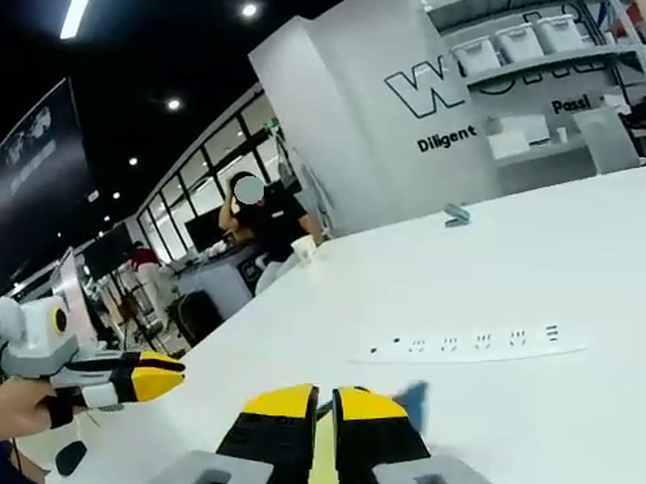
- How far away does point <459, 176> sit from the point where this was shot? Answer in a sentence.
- It's roughly 2.24 m from the lens.
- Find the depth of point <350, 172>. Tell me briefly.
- Around 2.50 m.
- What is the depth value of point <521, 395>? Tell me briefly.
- Close to 0.19 m.
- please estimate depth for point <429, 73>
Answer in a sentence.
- I'd estimate 2.01 m.
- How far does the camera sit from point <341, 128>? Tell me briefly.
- Around 2.38 m.
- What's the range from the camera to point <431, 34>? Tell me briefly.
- 1.84 m or so.
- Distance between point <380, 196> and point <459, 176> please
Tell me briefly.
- Straight line: 0.74 m.
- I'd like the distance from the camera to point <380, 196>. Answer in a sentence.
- Point <380, 196> sits about 2.45 m away.
